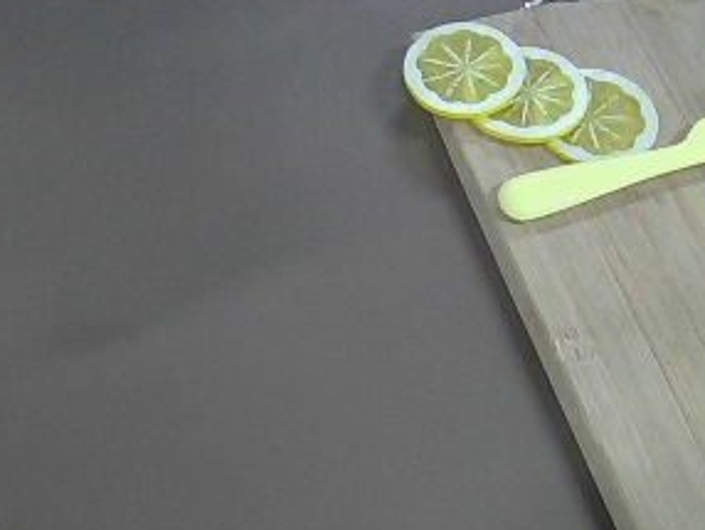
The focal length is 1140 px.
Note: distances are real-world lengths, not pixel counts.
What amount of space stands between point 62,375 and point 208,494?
8.4cm

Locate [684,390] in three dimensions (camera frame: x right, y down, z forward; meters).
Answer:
(0.139, 0.053, 0.489)

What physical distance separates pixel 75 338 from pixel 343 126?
171 mm

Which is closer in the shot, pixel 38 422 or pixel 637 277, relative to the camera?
pixel 38 422

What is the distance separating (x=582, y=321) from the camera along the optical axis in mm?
502

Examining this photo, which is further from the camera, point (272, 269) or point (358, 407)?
point (272, 269)

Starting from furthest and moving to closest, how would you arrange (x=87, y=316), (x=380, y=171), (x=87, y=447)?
(x=380, y=171)
(x=87, y=316)
(x=87, y=447)

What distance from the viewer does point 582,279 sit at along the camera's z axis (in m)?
0.51

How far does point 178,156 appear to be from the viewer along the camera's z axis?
1.812 feet

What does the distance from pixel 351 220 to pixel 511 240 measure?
0.07m

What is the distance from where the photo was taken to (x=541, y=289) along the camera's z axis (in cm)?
50.9

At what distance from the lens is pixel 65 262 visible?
0.52m

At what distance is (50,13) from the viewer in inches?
23.33

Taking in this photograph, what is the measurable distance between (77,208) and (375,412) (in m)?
0.17

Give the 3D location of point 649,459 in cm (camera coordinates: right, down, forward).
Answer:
(12.1, 8.0, 47.1)

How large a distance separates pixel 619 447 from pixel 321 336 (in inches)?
5.32

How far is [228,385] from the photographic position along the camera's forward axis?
49.1cm

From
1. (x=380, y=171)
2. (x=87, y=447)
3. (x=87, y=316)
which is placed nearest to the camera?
(x=87, y=447)

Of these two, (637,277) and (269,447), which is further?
(637,277)

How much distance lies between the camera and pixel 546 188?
0.53 m

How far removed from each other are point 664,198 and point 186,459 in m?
0.25

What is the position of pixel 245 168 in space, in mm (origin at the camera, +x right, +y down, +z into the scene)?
(-52, -46, 552)

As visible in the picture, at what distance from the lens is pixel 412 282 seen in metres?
0.53
